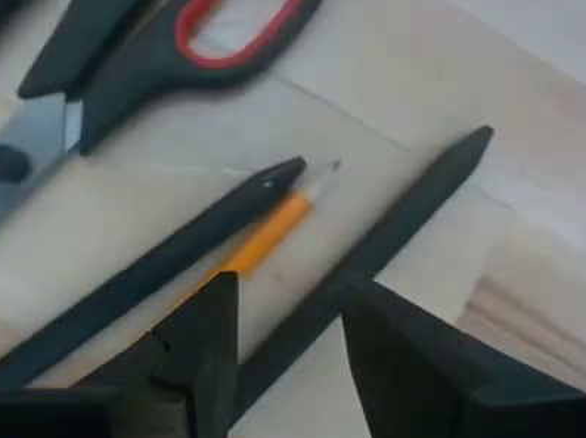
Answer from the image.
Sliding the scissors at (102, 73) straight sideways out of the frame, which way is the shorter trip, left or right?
Left.

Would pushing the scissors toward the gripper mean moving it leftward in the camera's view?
No.

